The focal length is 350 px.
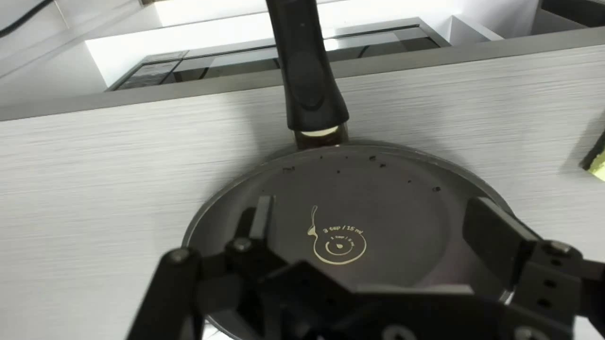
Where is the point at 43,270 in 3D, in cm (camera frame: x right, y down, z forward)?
(-30.8, 12.0, 41.3)

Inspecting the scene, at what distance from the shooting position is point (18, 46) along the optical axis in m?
0.569

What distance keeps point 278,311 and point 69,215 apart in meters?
0.356

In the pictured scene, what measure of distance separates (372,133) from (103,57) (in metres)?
0.642

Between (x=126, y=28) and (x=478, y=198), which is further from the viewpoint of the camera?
(x=126, y=28)

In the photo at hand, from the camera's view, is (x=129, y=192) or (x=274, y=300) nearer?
(x=274, y=300)

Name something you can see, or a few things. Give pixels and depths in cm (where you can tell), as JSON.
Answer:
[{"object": "handle", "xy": [306, 66], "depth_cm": 18.7}, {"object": "pan", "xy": [392, 189]}]

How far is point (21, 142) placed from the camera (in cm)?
31.1

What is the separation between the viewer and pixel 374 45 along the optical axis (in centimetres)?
53.7

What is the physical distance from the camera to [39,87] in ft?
1.906

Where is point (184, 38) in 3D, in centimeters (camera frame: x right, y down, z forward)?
(-22.6, -25.3, 66.8)

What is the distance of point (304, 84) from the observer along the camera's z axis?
0.196m

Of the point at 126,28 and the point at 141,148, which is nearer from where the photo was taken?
the point at 141,148

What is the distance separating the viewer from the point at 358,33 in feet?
1.974

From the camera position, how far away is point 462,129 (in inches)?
11.45

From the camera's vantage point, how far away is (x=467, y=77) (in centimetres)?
26.6

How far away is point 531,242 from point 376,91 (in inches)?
6.94

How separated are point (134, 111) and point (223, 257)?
22.3cm
